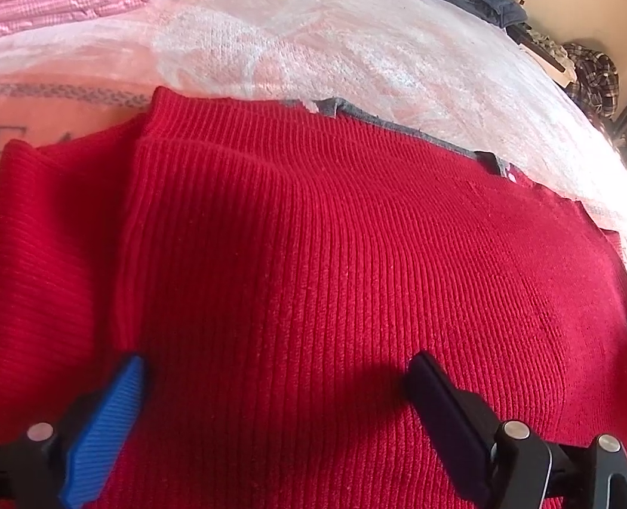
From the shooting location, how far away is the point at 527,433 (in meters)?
0.07

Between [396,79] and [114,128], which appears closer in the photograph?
[114,128]

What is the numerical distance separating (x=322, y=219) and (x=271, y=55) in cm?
18.5

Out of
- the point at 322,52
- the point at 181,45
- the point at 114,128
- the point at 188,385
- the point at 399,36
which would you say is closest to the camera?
the point at 188,385

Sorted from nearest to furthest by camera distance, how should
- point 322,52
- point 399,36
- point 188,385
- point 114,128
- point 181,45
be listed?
point 188,385 < point 114,128 < point 181,45 < point 322,52 < point 399,36

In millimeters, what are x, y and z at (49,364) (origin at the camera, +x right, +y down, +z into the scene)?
(-84, 36, 91)

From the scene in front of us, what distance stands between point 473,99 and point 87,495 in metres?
0.46

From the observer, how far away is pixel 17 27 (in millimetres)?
178

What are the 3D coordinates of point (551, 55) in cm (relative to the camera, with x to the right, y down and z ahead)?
(116.9, -93.7, 128.8)

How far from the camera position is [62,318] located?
9.9cm

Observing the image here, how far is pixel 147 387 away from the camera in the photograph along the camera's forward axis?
0.320 feet

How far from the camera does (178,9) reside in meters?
0.26

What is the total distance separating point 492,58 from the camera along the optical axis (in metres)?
0.56

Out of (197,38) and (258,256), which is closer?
(258,256)

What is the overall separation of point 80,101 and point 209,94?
78 millimetres

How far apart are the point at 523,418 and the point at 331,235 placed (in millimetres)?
113

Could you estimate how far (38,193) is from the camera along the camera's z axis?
10.9 centimetres

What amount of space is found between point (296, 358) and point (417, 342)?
48 millimetres

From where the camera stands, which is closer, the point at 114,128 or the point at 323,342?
the point at 323,342

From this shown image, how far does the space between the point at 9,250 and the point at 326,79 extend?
0.24m

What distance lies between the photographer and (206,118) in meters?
0.17

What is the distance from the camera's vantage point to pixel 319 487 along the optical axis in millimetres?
92

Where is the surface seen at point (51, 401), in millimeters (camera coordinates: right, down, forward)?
(-81, 47, 86)
